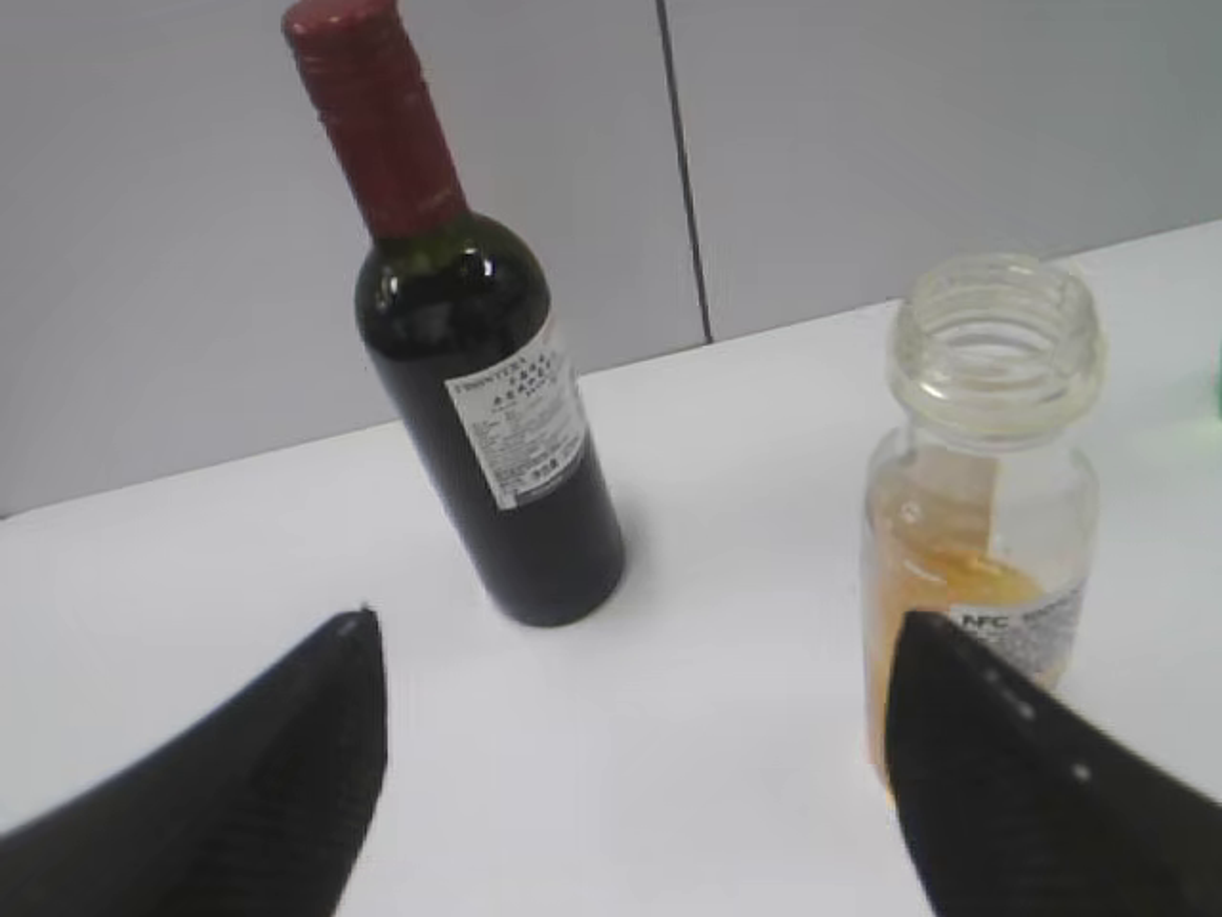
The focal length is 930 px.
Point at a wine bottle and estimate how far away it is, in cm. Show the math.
Position in the image: (455, 323)
Opposite edges: (362, 335), (543, 275)
Span in the image = sqrt((543 - 362)^2 + (335 - 275)^2) = 191 px
Actual span ≈ 5.6 cm
Depth = focal length * actual span / span in the image = 930 * 5.6 / 191 = 27.3 cm
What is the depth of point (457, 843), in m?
0.303
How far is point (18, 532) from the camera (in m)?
0.440
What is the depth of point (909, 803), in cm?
11.1
